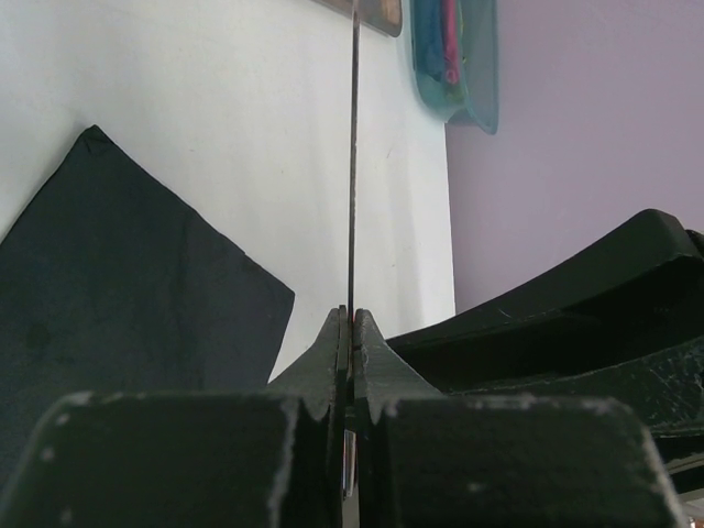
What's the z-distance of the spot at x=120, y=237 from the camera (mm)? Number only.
224
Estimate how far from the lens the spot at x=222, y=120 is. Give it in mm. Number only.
289
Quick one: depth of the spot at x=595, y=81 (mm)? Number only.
699
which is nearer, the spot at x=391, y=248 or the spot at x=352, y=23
spot at x=352, y=23
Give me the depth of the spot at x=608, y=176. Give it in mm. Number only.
717
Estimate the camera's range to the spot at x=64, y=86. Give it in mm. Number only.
200
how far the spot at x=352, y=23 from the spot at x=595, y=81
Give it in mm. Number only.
474
